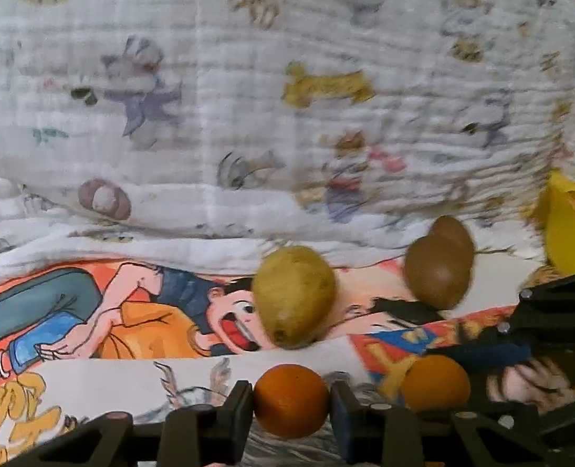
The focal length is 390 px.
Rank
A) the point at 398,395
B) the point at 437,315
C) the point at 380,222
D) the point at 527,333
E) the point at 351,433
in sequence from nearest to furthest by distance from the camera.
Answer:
the point at 351,433, the point at 527,333, the point at 398,395, the point at 437,315, the point at 380,222

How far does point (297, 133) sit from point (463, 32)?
173 millimetres

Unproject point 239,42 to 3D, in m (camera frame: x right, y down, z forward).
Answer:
(-0.030, -0.123, 0.225)

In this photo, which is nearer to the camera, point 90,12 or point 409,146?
point 90,12

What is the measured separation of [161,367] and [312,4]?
249mm

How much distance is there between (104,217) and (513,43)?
38.2 centimetres

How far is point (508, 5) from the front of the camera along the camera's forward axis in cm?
27.0

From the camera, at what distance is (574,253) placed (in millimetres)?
350

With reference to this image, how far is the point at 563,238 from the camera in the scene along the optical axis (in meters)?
0.368

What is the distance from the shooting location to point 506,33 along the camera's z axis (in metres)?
0.286

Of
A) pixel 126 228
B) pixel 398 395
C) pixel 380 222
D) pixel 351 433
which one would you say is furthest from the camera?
pixel 380 222

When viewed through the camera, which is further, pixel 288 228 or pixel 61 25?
pixel 288 228

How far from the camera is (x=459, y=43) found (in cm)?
27.8

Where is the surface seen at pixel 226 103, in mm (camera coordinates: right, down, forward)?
(-40, -86, 243)

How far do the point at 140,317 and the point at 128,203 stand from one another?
8.0 centimetres

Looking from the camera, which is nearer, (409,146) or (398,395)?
(398,395)

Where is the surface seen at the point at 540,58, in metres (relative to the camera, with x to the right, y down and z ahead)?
(0.254, -0.193, 0.310)

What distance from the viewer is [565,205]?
352 millimetres

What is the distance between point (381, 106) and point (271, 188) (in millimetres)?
106

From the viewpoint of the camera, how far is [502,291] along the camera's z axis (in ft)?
1.131

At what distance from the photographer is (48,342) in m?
0.200

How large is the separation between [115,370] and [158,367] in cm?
2.6

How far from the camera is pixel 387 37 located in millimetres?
257
